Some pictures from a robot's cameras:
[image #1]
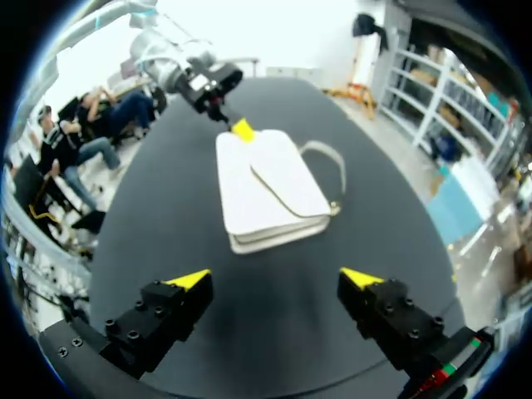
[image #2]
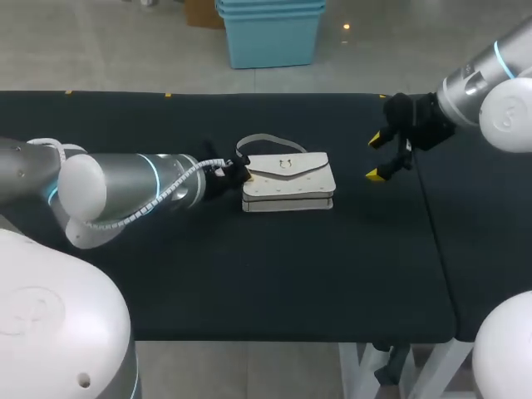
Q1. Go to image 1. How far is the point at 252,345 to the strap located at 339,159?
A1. They're about 37.7 centimetres apart.

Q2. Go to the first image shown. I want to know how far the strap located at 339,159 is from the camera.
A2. 36.6 centimetres from the camera.

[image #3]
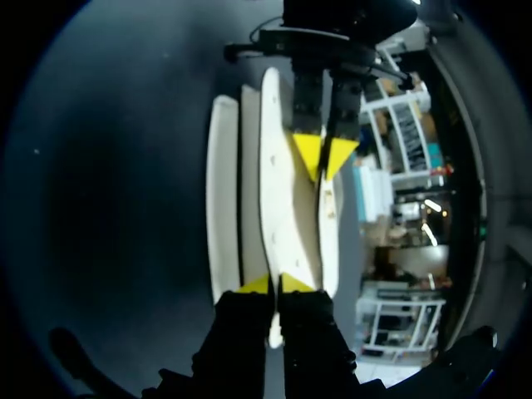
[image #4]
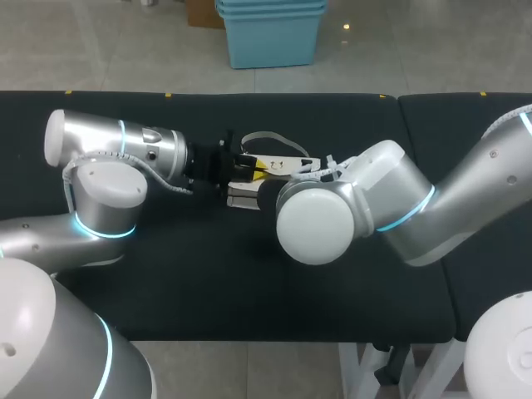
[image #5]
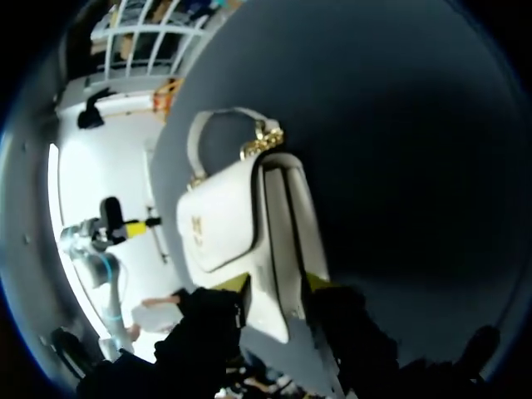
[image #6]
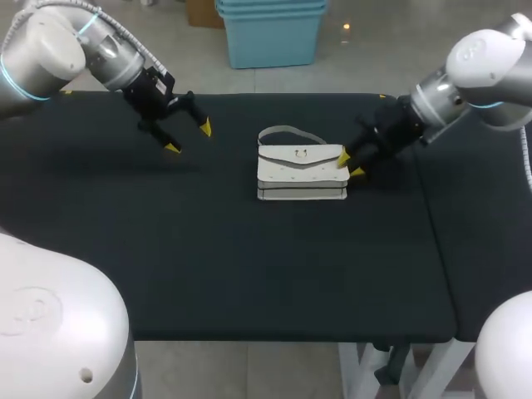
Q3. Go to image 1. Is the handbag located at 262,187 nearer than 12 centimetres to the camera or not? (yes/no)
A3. no

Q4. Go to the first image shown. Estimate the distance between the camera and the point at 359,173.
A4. Approximately 34.7 centimetres.

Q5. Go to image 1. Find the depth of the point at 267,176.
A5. That's 24.2 centimetres.

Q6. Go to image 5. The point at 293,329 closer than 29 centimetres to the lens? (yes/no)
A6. yes

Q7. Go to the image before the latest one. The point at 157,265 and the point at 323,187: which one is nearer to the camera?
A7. The point at 323,187, I think.

